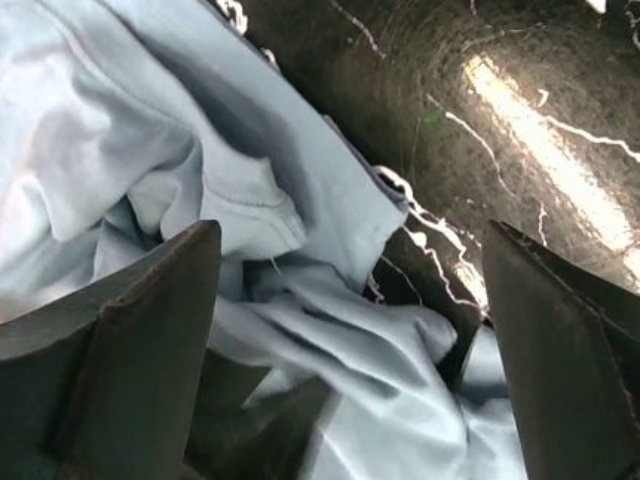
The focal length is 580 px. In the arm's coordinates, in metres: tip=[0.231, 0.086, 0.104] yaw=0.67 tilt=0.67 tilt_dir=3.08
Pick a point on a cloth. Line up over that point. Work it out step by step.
Cloth: pixel (134, 124)
Going straight down, the gripper lands at: (475, 120)
Error right in the image ≈ -0.167 m
Error up in the image ≈ -0.025 m
Image right, in the arm's axes = (cos(yaw), sin(yaw)) = (cos(0.67), sin(0.67)) = (0.784, 0.621)
Image up, in the arm's axes = (-sin(yaw), cos(yaw)) = (-0.621, 0.784)
Move = error right · image right + error up · image up = -0.167 · (0.784, 0.621) + (-0.025) · (-0.621, 0.784) = (-0.115, -0.123) m
Goal = tip + move = (0.231, 0.086) + (-0.115, -0.123) = (0.116, -0.037) m
Length of the move = √((-0.115)² + (-0.123)²) = 0.168 m
Lined up before moving (within 0.02 m)? 0.168 ≥ 0.02, so no
